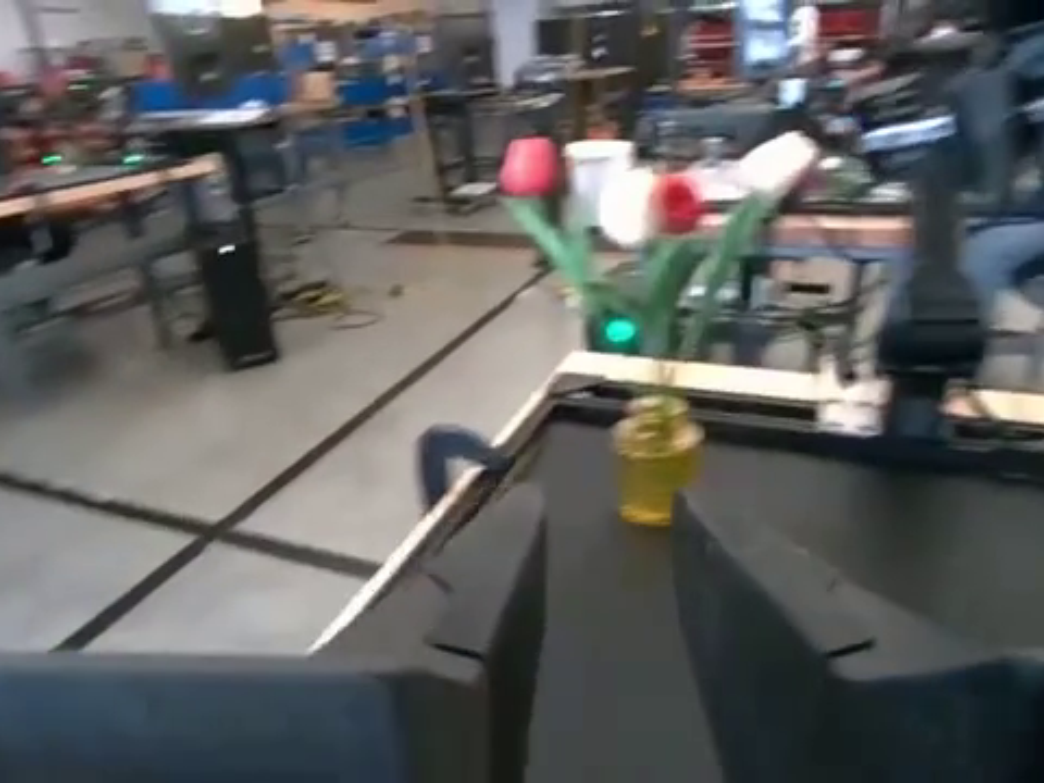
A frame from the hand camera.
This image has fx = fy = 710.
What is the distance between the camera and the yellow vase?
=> ~22.7in
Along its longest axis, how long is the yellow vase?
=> ~4.3in
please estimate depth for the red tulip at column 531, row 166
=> ~21.3in
